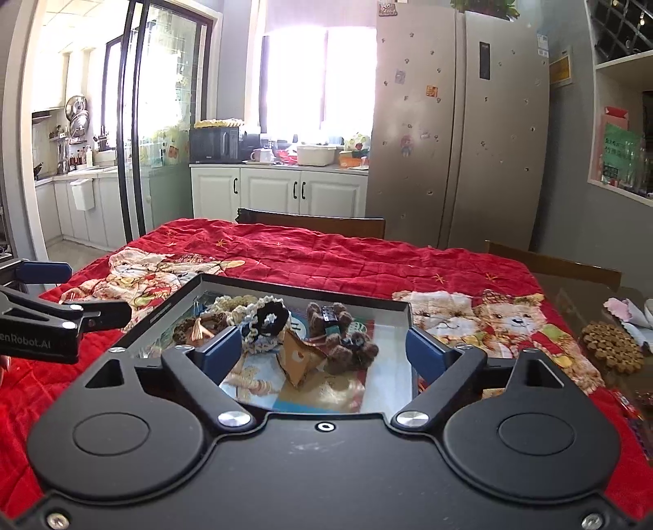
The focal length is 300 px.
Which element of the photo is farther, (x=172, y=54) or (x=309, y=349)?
(x=172, y=54)

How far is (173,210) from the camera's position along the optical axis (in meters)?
2.180

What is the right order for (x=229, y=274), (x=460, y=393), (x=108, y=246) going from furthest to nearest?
(x=108, y=246)
(x=229, y=274)
(x=460, y=393)

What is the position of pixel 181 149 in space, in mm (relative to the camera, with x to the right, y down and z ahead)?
(-1133, -850, 2126)

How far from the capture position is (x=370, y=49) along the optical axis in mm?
1870

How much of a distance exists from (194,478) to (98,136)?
4.126 meters

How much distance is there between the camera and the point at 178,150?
2.105m

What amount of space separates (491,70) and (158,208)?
7.653 feet

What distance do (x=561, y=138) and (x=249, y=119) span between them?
7.143ft

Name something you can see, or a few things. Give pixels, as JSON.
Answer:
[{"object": "cluttered black tray", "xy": [310, 288]}]

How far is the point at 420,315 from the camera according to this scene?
431 millimetres

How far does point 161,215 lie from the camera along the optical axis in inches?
82.30

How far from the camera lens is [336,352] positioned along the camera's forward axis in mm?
308

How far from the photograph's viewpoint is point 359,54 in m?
1.912

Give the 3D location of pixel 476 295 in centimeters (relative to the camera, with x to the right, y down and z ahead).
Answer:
(26.4, 6.8, 48.2)

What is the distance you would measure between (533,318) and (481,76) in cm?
125.8

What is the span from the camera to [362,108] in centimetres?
205.9

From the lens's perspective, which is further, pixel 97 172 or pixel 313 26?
pixel 97 172
